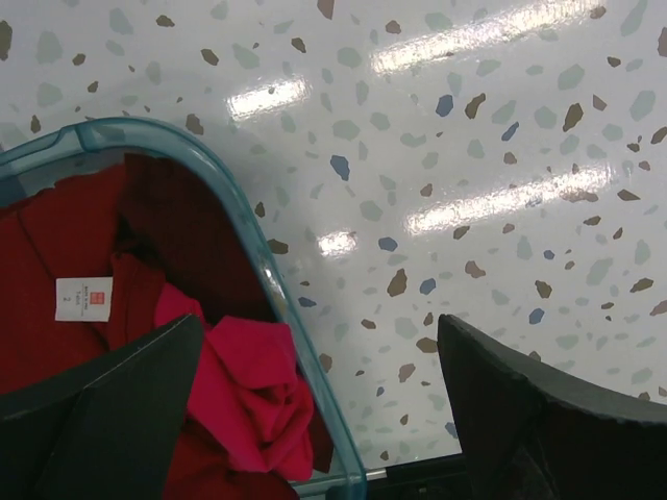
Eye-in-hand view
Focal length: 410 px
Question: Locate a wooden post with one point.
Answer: Not found.

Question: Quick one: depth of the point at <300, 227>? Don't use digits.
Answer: Three hundred thirty-two millimetres.

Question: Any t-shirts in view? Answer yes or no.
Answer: Yes.

